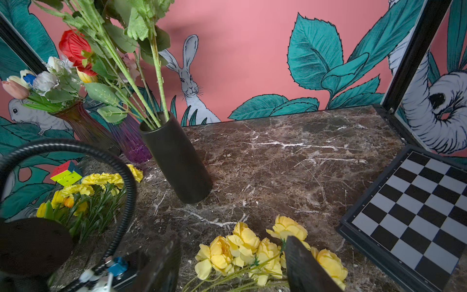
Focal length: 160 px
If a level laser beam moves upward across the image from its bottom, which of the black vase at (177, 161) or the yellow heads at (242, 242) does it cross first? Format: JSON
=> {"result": "the yellow heads"}
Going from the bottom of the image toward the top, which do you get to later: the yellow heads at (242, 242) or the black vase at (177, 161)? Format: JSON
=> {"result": "the black vase"}
